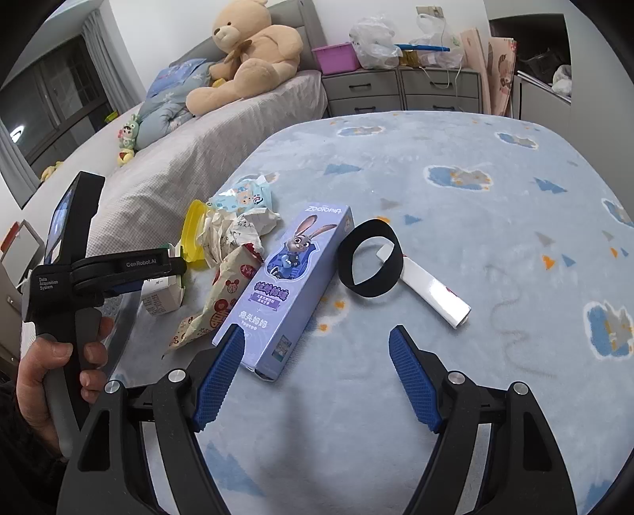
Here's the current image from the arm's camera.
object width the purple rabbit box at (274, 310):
5.1 cm
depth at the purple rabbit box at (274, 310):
15.6 cm
